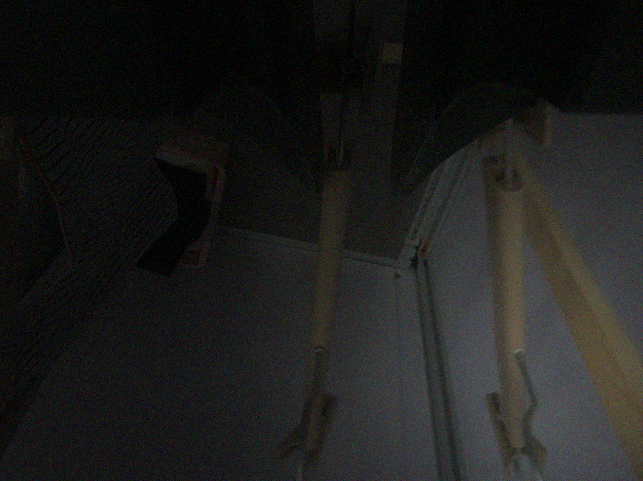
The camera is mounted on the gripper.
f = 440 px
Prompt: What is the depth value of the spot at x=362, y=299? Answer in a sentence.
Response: The z-distance from the camera to the spot at x=362, y=299 is 30.2 inches.

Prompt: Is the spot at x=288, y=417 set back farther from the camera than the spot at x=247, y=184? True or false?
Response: false

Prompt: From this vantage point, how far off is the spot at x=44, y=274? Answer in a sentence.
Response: The range from the camera to the spot at x=44, y=274 is 10.6 inches.

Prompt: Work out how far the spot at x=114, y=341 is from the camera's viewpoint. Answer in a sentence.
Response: The spot at x=114, y=341 appears at a camera distance of 24.7 inches.

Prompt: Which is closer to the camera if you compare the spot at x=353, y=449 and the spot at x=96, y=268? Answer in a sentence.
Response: Measured from the camera, the closer of the spot at x=353, y=449 and the spot at x=96, y=268 is the spot at x=96, y=268.

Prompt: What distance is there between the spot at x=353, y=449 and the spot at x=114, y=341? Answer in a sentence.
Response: The real-world distance between the spot at x=353, y=449 and the spot at x=114, y=341 is approximately 13.9 inches.

